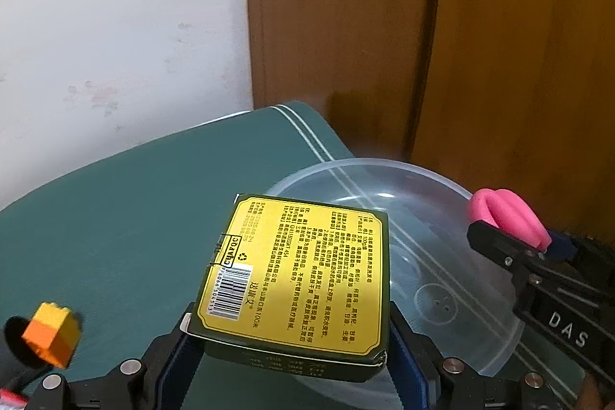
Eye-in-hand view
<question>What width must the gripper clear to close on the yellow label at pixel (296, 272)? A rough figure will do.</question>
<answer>55 millimeters</answer>
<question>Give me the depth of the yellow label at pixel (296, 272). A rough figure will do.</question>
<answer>92 millimeters</answer>
